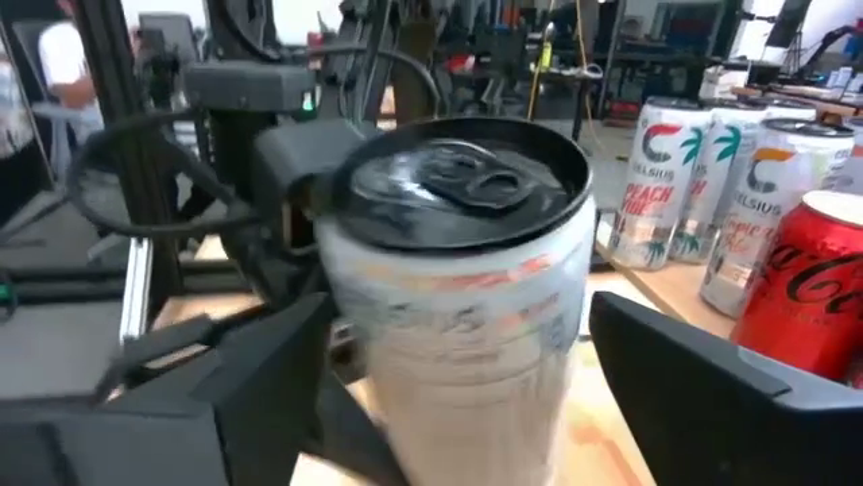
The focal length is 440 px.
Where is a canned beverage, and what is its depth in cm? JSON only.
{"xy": [735, 115], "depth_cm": 37.9}
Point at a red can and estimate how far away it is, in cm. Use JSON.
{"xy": [801, 319], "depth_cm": 26.4}
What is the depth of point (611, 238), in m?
0.447
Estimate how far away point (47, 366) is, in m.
0.488
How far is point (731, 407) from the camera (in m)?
0.065
